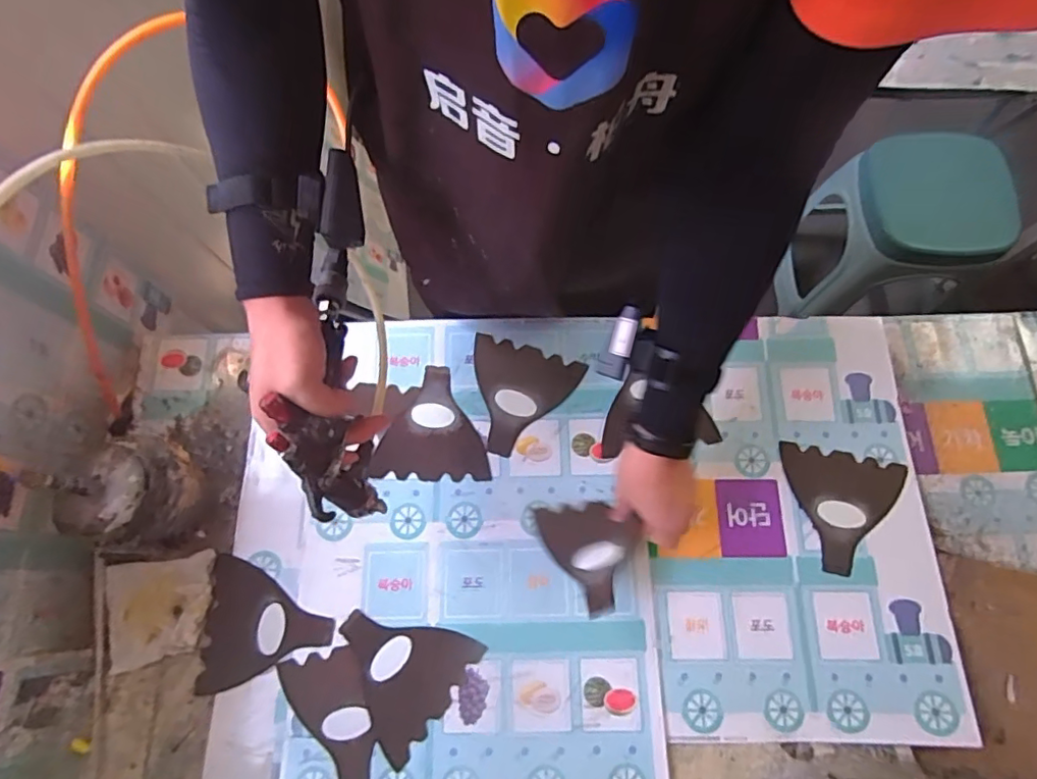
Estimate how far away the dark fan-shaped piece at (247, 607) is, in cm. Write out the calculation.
Edges: (218, 553), (218, 693)
Real size: about 14.6 cm
Apparent size = 693 - 553 = 140 px
Focal length: about 570 px
Distance = focal length * real size / apparent size = 570 * 14.6 / 140 = 59.4 cm
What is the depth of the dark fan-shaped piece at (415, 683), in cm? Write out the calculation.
Edges: (477, 640), (391, 767)
Real size: about 15.7 cm
Apparent size = sqrt((477 - 391)^2 + (767 - 640)^2) = 153 px
Distance = focal length * real size / apparent size = 570 * 15.7 / 153 = 58.5 cm
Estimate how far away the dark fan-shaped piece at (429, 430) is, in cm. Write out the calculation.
Edges: (367, 469), (490, 469)
Real size: about 14.2 cm
Apparent size = 490 - 367 = 123 px
Distance = focal length * real size / apparent size = 570 * 14.2 / 123 = 65.8 cm
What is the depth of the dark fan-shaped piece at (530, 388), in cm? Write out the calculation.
Edges: (508, 339), (508, 457)
Real size: about 13.7 cm
Apparent size = 457 - 339 = 118 px
Distance = focal length * real size / apparent size = 570 * 13.7 / 118 = 66.2 cm
